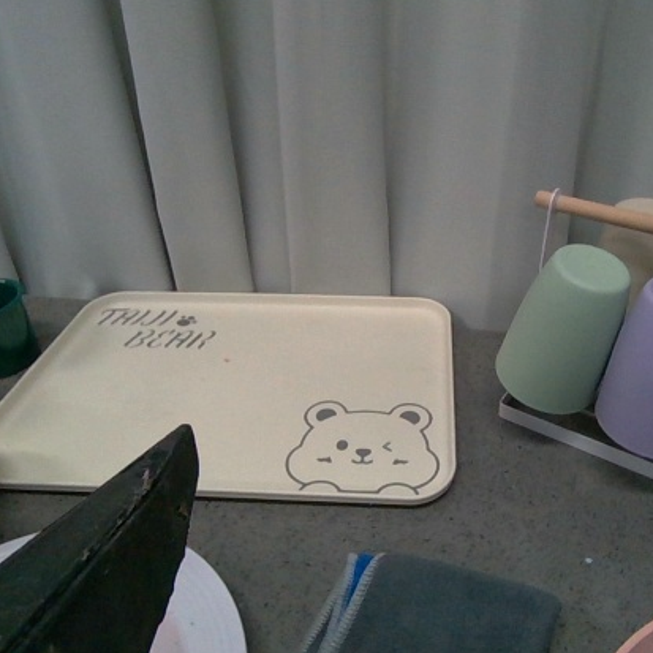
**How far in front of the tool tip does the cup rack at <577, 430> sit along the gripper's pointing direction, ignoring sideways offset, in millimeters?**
The cup rack at <577, 430> is 295 mm ahead.

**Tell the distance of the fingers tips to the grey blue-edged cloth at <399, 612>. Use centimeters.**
It's 30.2 cm.

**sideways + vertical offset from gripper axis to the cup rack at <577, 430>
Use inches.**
Shift 5.3 in right and 10.3 in down.

